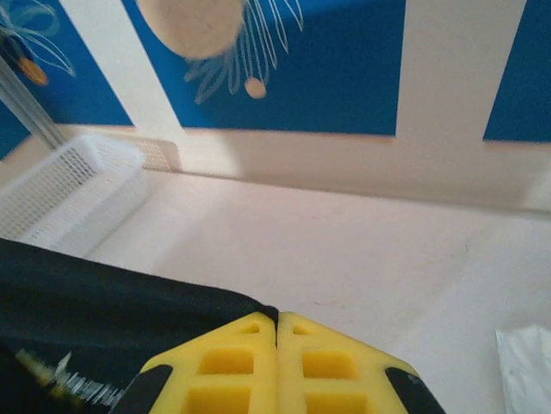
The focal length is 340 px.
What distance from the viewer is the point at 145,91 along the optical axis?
64.5 cm

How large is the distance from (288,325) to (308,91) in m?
0.501

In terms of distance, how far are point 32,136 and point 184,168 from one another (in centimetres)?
38.2

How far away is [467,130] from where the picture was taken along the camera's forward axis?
49.7 cm

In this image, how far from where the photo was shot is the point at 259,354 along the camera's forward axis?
68 millimetres

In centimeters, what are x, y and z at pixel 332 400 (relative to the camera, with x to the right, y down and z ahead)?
(1.0, 3.4, 5.9)

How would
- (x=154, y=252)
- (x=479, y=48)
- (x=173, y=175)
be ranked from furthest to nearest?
(x=173, y=175) > (x=154, y=252) > (x=479, y=48)

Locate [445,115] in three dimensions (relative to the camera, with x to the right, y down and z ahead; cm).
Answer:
(25.0, -13.3, 48.9)

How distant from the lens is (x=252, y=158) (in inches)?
27.19

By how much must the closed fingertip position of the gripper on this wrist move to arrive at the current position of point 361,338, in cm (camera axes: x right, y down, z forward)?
(12.1, 15.1, 37.9)

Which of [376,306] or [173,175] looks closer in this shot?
[376,306]

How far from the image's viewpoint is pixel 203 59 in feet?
1.804

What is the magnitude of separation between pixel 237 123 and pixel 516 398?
560 millimetres

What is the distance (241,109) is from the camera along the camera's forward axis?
1.980ft

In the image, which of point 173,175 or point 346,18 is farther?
point 173,175

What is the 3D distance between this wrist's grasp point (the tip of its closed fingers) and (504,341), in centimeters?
45.8

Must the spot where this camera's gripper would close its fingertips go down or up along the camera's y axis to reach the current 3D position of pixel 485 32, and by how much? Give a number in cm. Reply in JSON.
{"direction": "up", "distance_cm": 24.0}

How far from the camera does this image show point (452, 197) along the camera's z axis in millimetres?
599

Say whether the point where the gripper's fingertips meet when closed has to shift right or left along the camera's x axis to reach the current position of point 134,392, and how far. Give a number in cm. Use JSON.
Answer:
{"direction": "left", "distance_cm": 2.4}

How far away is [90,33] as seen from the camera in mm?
580

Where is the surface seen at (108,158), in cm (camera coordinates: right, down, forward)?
(-39.7, -11.7, 80.6)

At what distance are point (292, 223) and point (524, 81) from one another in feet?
1.311

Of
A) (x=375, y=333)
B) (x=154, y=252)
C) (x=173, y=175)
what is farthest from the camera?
(x=173, y=175)

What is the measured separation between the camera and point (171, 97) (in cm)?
63.4

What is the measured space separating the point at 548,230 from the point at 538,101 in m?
0.213

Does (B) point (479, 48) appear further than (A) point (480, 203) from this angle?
No

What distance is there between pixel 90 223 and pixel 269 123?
0.385m
